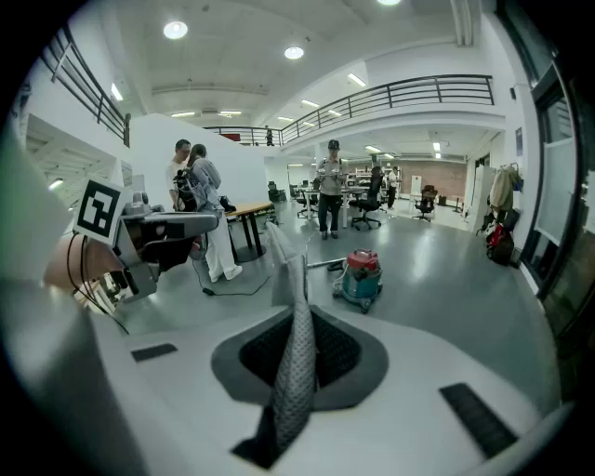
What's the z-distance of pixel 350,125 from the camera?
~3.49 m.
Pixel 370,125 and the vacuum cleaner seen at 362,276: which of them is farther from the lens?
Pixel 370,125.
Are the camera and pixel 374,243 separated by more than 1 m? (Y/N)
Y.
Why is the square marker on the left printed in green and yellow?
It is actually black and white.
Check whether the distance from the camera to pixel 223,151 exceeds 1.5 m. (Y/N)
Y.
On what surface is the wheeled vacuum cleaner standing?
On the grey floor.
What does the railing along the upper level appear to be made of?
The railing appears to be made of dark-painted metal.
